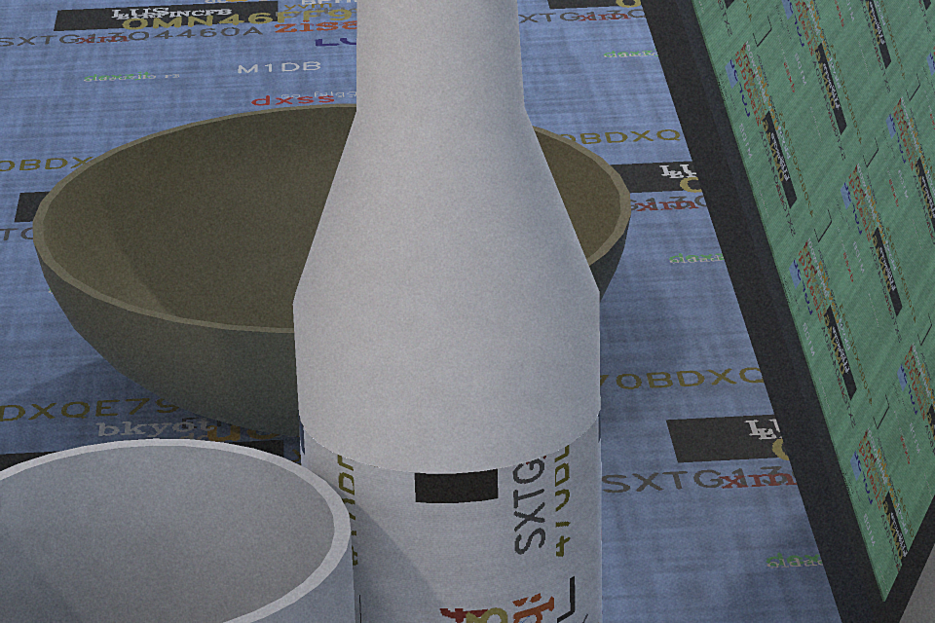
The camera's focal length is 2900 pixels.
**depth of the point at column 860, row 433
Roughly is fine.**
roughly 27 inches

**For the log: distance between the point at column 860, row 433 and the point at column 380, row 293? Roughly is fine.**
roughly 7 inches

**Can you tell how far the point at column 821, row 59 is from the camera? Roughly is fine.**
roughly 28 inches

**depth from camera for the point at column 684, row 439
Roughly is fine.**
roughly 32 inches

**How far into the scene is the point at column 380, row 293, counting from the camera? Roughly is fine.**
roughly 21 inches

**closer to camera: the point at column 196, row 499 or the point at column 262, row 299?**
the point at column 196, row 499

**Checking: how far is the point at column 755, row 291 from my camera right now? Roughly is fine.**
roughly 26 inches

